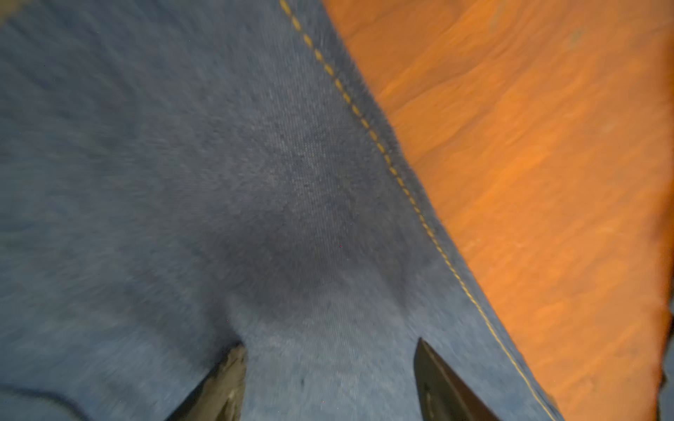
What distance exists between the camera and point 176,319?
86mm

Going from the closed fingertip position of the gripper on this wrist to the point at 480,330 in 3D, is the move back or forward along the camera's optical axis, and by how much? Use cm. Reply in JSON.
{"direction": "forward", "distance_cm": 3.0}

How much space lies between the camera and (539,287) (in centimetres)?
12.5

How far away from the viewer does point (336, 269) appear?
0.095m

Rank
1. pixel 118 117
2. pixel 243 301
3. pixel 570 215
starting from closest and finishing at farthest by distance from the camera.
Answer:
1. pixel 118 117
2. pixel 243 301
3. pixel 570 215

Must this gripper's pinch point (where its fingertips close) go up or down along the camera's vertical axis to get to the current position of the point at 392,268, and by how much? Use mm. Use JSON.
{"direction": "up", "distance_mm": 30}

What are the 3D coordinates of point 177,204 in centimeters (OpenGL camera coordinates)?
(-4.9, 0.4, -7.5)

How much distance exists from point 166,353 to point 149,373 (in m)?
0.010

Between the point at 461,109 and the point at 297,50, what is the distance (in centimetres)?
6.2

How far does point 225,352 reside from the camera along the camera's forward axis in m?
0.094

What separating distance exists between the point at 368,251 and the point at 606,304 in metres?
0.163

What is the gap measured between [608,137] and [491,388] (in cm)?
13.7

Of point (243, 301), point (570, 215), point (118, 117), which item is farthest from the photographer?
point (570, 215)

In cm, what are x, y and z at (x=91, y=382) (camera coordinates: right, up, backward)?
(-8.7, -5.6, -8.5)

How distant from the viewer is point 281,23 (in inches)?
2.68

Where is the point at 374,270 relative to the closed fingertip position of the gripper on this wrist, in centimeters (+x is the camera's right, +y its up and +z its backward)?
(1.9, 3.0, -0.5)

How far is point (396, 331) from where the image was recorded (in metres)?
0.111

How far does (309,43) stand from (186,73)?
36 mm

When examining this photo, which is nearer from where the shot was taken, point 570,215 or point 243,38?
point 243,38

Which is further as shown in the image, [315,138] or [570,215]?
[570,215]

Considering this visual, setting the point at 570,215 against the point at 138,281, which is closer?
the point at 138,281

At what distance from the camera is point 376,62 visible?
0.077 m

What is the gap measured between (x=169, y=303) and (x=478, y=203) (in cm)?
12.7

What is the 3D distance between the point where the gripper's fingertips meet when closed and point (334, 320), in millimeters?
12

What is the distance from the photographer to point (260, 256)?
0.086 m

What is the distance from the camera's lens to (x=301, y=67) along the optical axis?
0.072 meters

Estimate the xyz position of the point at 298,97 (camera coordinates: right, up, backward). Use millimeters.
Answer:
(-10, 36, -74)
